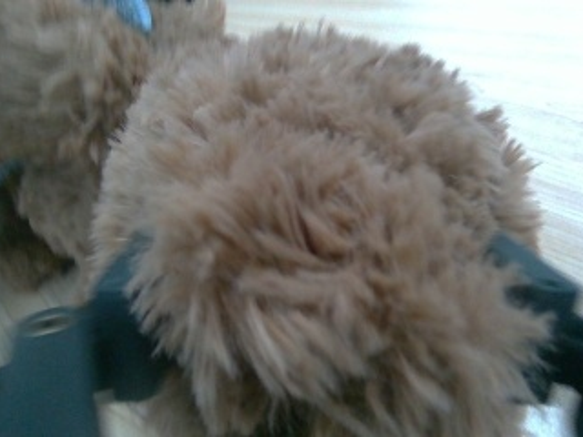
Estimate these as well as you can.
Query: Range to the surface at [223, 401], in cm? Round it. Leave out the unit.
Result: 6
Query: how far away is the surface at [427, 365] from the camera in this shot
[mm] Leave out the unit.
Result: 61
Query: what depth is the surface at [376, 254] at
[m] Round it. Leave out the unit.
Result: 0.07
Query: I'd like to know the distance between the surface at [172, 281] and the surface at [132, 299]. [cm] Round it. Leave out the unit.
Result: 1
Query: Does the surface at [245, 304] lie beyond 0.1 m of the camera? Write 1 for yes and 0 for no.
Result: 0
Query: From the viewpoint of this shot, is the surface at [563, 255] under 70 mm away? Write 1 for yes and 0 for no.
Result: 0
